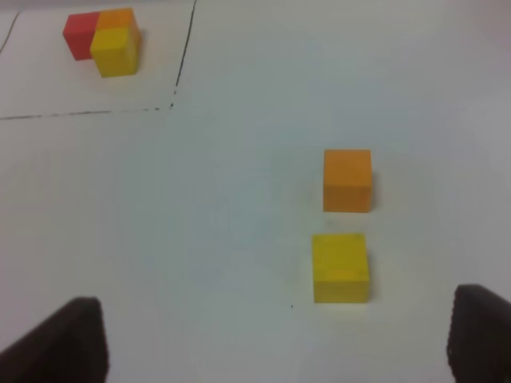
**Question:** Looking down the gripper's axis, how far ahead of the tips is the yellow cube @ [341, 267]? No need to be exact.
**Answer:** 21 cm.

**Question:** State the lateral offset of the yellow cube @ [341, 267] with respect to the gripper tips. No need to be exact.
**Answer:** Right 7 cm.

